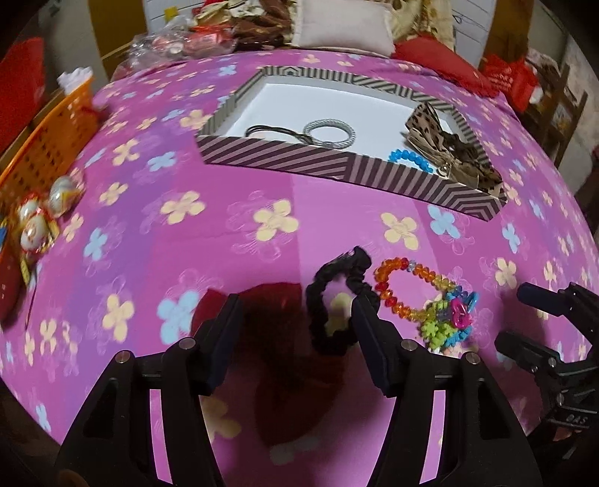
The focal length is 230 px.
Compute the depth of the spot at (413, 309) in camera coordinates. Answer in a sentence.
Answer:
From the look of it, the spot at (413, 309) is 14.8 centimeters from the camera.
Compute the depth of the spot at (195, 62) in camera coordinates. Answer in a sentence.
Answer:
From the look of it, the spot at (195, 62) is 46.4 centimeters from the camera.
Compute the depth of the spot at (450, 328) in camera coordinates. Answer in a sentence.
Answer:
From the look of it, the spot at (450, 328) is 12.6 centimeters from the camera.
